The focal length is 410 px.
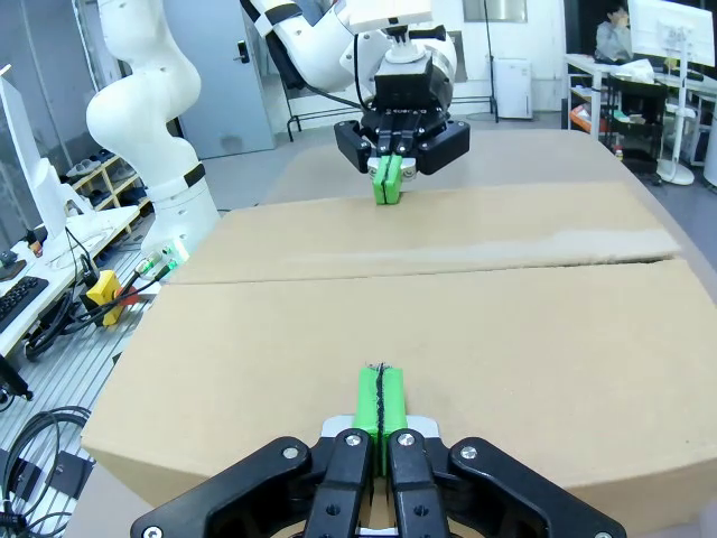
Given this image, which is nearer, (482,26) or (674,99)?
(674,99)

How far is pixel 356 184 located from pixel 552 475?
0.545 metres

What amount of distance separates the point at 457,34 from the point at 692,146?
241.1 cm

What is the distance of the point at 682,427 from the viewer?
0.376 ft

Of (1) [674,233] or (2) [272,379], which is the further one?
(1) [674,233]

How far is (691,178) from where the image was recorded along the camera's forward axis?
7.272 feet

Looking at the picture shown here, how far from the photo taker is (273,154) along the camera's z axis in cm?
368.6

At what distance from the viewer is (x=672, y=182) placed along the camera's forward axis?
7.359ft

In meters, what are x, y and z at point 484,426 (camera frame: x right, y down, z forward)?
(0.046, 0.054, 0.138)

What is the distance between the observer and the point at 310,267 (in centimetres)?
25.3

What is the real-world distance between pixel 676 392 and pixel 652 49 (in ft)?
9.804

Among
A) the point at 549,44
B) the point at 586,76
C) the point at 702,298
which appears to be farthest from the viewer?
the point at 549,44

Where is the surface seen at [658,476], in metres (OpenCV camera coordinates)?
(0.113, 0.075, 0.110)

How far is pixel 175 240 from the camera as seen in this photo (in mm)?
683

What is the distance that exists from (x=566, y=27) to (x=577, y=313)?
4.163m

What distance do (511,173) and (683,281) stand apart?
1.409ft

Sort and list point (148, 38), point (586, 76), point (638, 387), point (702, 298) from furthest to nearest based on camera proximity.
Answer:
point (586, 76), point (148, 38), point (702, 298), point (638, 387)

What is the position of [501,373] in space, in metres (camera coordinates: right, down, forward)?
(0.058, 0.039, 0.156)

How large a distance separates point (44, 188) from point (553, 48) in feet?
13.992

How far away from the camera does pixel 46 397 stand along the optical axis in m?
0.536

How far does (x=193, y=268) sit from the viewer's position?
0.900ft

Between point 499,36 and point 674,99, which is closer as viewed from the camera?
point 674,99

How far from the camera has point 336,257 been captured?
0.259m
